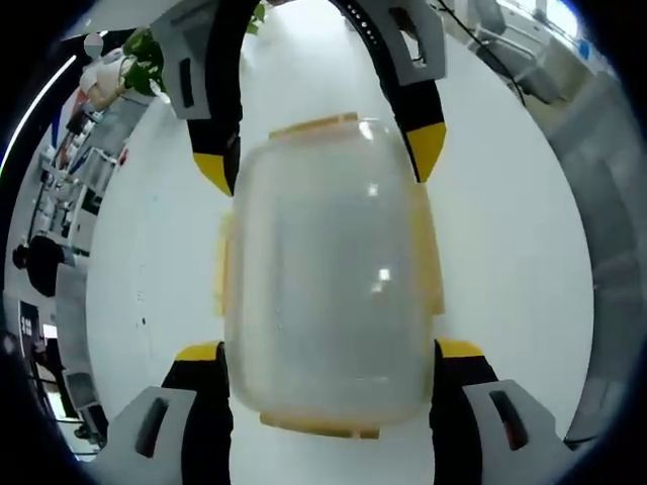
[INFO] depth of point (273, 175) (centimetres): 19.1
[INFO] farther of point (428, 211) and point (217, 352): point (428, 211)
[INFO] distance point (290, 80) to point (155, 159) (centimetres): 33.5
[INFO] point (456, 149) distance from lens (centimetres): 16.9
[INFO] nearest pick (point (329, 64), point (155, 159)): point (329, 64)
[INFO] real distance point (217, 352) to point (456, 149) (centimetres): 24.3
[INFO] sensor-to-point (290, 80) distance (centimetres): 26.3
